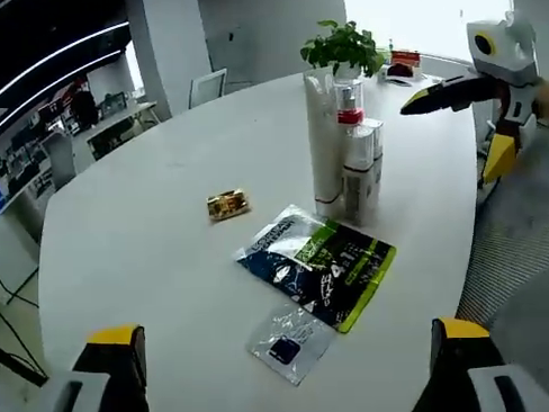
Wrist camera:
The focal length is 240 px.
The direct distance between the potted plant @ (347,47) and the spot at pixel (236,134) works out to 66.0 cm.
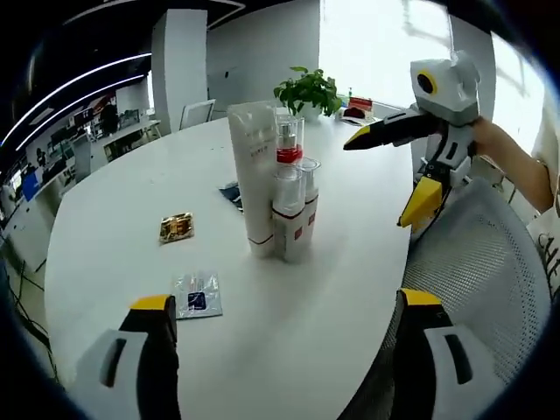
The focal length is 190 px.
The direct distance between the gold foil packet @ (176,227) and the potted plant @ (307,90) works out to 88.4 cm.
